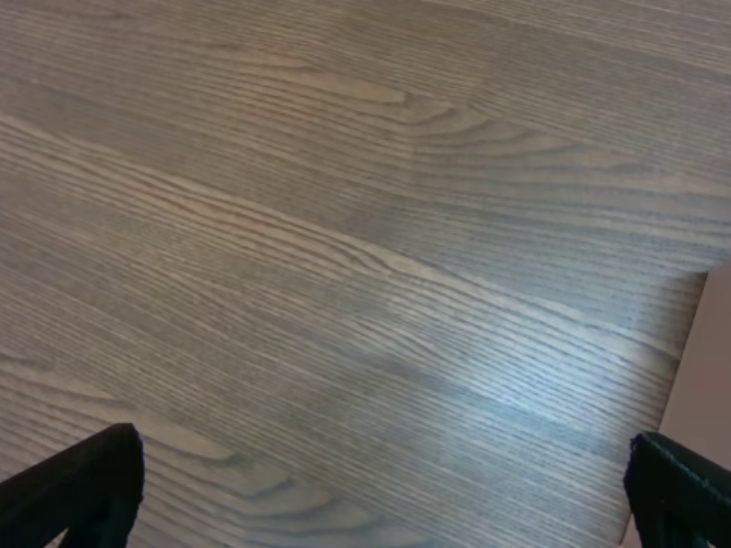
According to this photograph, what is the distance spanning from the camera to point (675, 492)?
0.078 metres

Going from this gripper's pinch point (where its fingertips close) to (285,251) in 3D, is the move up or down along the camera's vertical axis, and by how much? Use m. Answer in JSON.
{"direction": "up", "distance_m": 0.050}

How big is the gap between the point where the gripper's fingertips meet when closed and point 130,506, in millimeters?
48

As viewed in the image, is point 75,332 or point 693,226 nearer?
point 693,226

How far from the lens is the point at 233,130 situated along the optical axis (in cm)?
38.8

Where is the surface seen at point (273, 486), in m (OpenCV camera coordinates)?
(-0.057, 0.133, 0.312)

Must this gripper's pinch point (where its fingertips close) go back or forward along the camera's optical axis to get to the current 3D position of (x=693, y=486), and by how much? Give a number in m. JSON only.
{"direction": "back", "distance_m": 0.022}

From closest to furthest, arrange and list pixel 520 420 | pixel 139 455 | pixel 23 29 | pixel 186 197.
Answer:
1. pixel 139 455
2. pixel 520 420
3. pixel 186 197
4. pixel 23 29

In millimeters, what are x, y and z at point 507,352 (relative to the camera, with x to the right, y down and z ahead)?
(92, 51, 315)

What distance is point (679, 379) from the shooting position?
291mm

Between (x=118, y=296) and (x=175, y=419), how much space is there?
0.328 ft

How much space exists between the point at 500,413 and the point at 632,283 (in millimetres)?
123

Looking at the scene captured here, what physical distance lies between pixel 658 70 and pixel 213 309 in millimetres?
370

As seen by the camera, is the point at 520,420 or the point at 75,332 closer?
the point at 520,420

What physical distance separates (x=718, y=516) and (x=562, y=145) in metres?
0.324

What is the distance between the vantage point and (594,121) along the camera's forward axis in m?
0.352

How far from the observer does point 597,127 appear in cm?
35.1

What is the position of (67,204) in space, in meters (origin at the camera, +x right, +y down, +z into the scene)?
(-0.227, -0.053, 0.388)

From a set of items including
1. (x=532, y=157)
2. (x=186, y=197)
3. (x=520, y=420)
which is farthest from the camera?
(x=186, y=197)

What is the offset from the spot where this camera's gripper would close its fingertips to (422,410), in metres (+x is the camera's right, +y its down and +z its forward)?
(0.033, 0.052, 0.217)

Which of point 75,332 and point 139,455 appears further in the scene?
point 75,332

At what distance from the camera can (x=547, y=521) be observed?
0.286 m

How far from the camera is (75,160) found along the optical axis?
39.8 centimetres

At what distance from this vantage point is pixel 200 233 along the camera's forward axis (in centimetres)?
36.6

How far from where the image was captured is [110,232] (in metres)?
0.376

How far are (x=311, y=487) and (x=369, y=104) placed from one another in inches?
10.83

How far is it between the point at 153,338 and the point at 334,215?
0.152m
